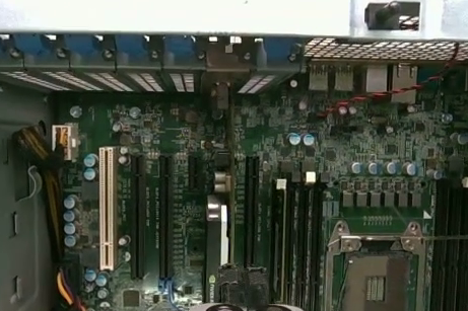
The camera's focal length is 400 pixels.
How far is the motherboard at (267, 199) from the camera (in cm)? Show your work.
Real size ≈ 27.4 cm
Edge pixels: (65, 198), (438, 200)
Size in the image = sqrt((438 - 65)^2 + (200 - 198)^2) = 373 px
Depth = focal length * real size / size in the image = 400 * 27.4 / 373 = 29.4 cm
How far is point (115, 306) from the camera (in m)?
0.292
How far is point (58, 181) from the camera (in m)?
0.271
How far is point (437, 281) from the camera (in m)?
0.299
